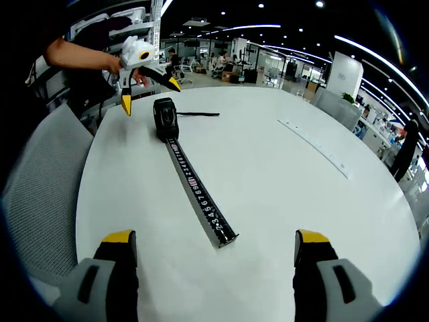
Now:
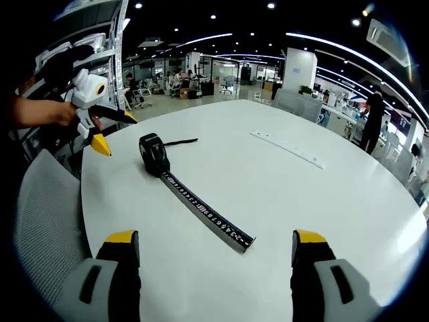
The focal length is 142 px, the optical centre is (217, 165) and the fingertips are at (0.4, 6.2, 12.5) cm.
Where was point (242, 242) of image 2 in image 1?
[221, 234]
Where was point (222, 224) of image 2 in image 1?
[207, 205]
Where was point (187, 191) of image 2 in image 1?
[185, 161]
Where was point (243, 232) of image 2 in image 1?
[227, 223]
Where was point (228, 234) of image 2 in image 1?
[208, 219]
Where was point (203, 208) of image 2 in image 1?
[194, 183]
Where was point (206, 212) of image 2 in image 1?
[195, 188]
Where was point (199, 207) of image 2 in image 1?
[190, 180]
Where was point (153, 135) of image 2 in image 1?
[168, 99]
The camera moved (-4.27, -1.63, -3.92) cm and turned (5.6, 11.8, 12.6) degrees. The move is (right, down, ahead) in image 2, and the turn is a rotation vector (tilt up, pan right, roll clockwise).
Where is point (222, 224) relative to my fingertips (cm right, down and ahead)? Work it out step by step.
Match in image 1: (207, 205)
Lens distortion: small
Corrected for the turn = (207, 205) rotated by (-5.6, -11.8, -12.6) degrees = (187, 227)
Shift in x = 187 - 222 = -35 px
Pixels from centre = 187 - 217 = -30 px
Depth = (focal length * move right - pixels from centre * move ahead) / shift = (142 * (-4.27) - (-30) * (-3.92)) / (-35) = (-606.34 - 117.6) / (-35) = -723.94 / (-35) = 20.7 cm
Right of the camera: about 0.8 cm
Down from the camera: about 9.1 cm
Offset = (right, down, depth) - fingertips = (0.8, 9.1, 20.7) - (0.4, 6.2, 12.5) = (0.4, 2.9, 8.2) cm
Would the fingertips close on that exact spot? no
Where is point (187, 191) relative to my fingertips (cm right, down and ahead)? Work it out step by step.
Match in image 1: (185, 161)
Lens distortion: small
Corrected for the turn = (185, 161) rotated by (-5.6, -11.8, -12.6) degrees = (154, 186)
Shift in x = 154 - 187 = -33 px
Pixels from centre = 154 - 217 = -63 px
Depth = (focal length * move right - pixels from centre * move ahead) / shift = (142 * (-4.27) - (-63) * (-3.92)) / (-33) = (-606.34 - 246.96) / (-33) = -853.3 / (-33) = 25.9 cm
Right of the camera: about -5.6 cm
Down from the camera: about 4.8 cm
Offset = (right, down, depth) - fingertips = (-5.6, 4.8, 25.9) - (0.4, 6.2, 12.5) = (-6.0, -1.4, 13.4) cm
Would the fingertips close on that exact spot? no
